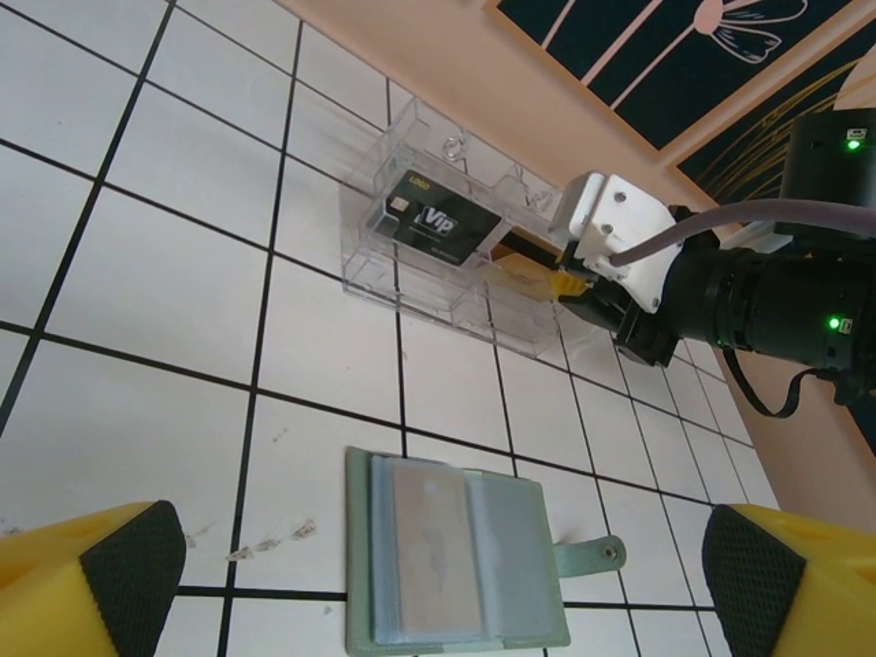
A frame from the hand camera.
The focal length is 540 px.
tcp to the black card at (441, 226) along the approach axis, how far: approx. 32.2 centimetres
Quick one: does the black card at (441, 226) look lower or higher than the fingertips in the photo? higher
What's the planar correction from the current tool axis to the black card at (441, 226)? right: 0.1 centimetres, down: 3.5 centimetres
